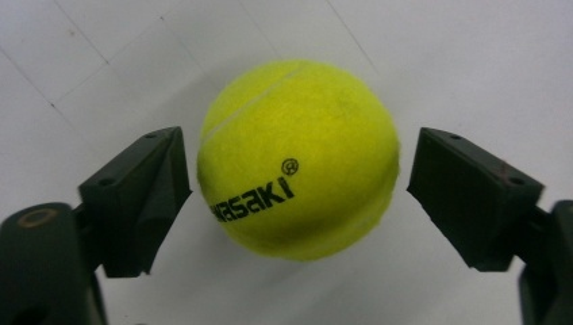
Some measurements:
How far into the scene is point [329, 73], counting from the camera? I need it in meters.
The camera is 0.085 m from point [329, 73].

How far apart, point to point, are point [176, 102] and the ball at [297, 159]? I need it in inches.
I'd say 2.9 in.

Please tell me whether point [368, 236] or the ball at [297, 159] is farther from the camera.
point [368, 236]

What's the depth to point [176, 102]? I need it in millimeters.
That's 129 mm.

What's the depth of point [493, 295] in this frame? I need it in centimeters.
Looks like 15.4 cm.

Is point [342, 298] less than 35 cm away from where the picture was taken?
Yes

